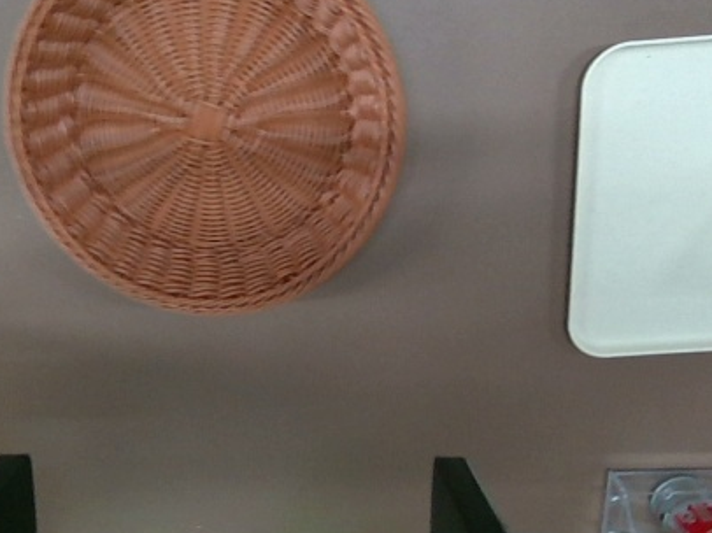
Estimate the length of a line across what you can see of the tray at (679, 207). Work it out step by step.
True size ~ 26.5 cm
Edge pixels: (706, 37), (706, 349)
Size in the image = 349 - 37 = 312 px
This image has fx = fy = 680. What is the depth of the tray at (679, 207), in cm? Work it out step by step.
Depth = focal length * true size / size in the image = 680 * 26.5 / 312 = 57.8 cm
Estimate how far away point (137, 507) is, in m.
0.684
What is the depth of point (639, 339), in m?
0.591
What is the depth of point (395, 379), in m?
0.620
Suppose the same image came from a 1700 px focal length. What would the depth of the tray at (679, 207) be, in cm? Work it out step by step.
Depth = focal length * true size / size in the image = 1700 * 26.5 / 312 = 144.4 cm
